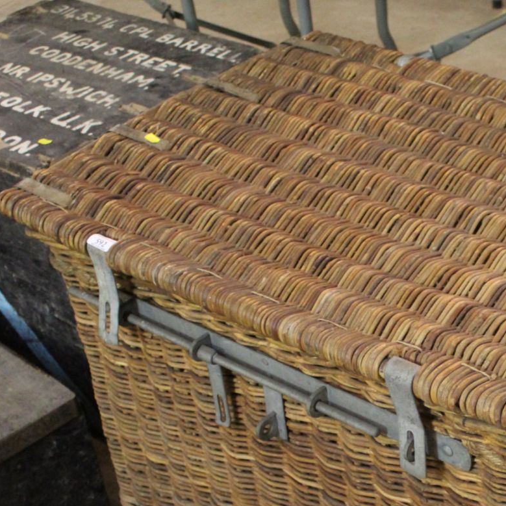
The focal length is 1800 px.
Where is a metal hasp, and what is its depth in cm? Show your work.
Pixel: (299, 386)
Opposite edges: (71, 293), (471, 458)
Size in pixels = √((471 − 71)² + (458 − 293)²) = 433 px
Actual size ≈ 56.6 cm
Depth = focal length × actual size / size in pixels = 1800 × 56.6 / 433 = 235.3 cm
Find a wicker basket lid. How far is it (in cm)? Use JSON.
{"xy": [453, 233], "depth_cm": 240.2}
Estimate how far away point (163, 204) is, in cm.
250.5
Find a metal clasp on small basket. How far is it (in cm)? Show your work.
Pixel: (106, 290)
Opposite edges: (99, 234), (112, 345)
Size in pixels = √((112 − 99)² + (345 − 234)²) = 112 px
Actual size ≈ 15.5 cm
Depth = focal length × actual size / size in pixels = 1800 × 15.5 / 112 = 249.1 cm
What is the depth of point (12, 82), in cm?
305.8
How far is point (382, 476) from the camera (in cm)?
235.6
